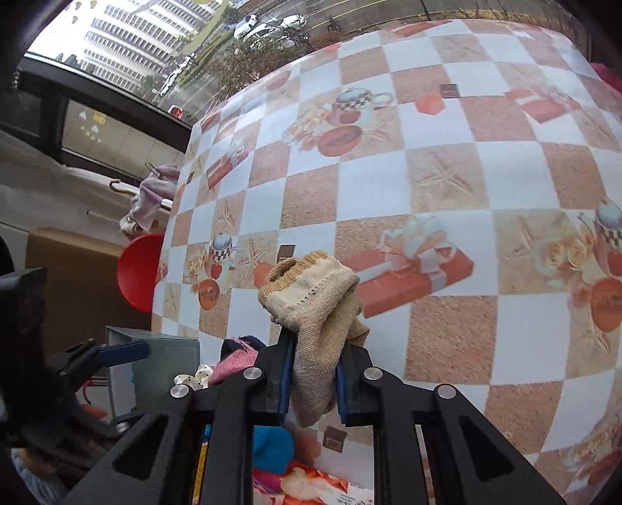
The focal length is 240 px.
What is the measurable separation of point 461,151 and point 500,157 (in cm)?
3.6

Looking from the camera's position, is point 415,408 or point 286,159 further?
point 286,159

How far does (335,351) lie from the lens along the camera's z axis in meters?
0.086

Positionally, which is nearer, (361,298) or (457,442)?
(457,442)

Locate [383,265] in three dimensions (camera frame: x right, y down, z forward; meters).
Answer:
(0.054, -0.001, 0.181)

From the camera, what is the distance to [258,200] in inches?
10.77

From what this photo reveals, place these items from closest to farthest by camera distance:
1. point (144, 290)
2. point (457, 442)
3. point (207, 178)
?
point (457, 442)
point (207, 178)
point (144, 290)

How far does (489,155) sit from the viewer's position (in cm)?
14.2

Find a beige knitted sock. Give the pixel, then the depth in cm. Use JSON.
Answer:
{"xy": [315, 303], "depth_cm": 9.1}

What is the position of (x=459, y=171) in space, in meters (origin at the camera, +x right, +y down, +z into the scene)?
(0.118, -0.077, 0.157)

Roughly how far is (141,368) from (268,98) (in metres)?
0.425

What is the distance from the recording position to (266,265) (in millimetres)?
246

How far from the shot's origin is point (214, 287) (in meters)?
0.289

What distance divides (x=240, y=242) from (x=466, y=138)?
0.868ft

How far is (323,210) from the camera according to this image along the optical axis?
0.722ft

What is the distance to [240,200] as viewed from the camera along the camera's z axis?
29.4 centimetres

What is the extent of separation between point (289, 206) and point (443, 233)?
0.153 meters

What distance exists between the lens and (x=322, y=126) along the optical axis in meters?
0.243
